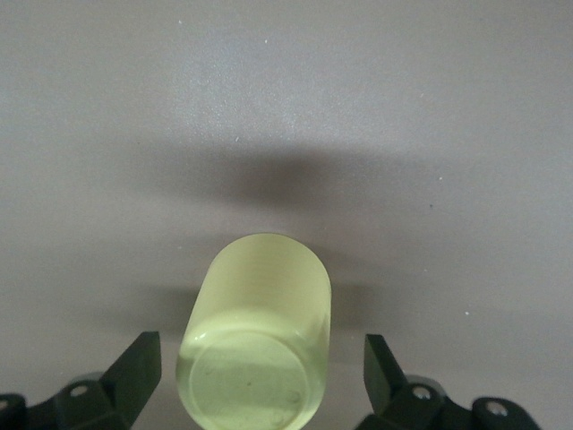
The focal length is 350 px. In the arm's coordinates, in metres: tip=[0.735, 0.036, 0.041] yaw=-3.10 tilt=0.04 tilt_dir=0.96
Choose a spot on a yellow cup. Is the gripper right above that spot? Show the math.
Yellow cup: at (253, 353)
Spot straight below the gripper: (265, 342)
Error right in the image ≈ 0.000 m
Error up in the image ≈ 0.017 m (measured in the arm's xy plane; from this camera angle, the point appears below the landing spot)
Image right, in the arm's axes = (cos(yaw), sin(yaw)) = (cos(-3.10), sin(-3.10)) = (-0.999, -0.042)
Image up, in the arm's axes = (-sin(yaw), cos(yaw)) = (0.042, -0.999)
Move = error right × image right + error up × image up = 0.000 × (-0.999, -0.042) + 0.017 × (0.042, -0.999) = (0.001, -0.017) m
Target = tip + move = (0.735, 0.036) + (0.001, -0.017) = (0.736, 0.019) m
Length of the move = √(0.001² + (-0.017)²) = 0.017 m
Lined up (within 0.02 m)? 0.017 < 0.02, so yes
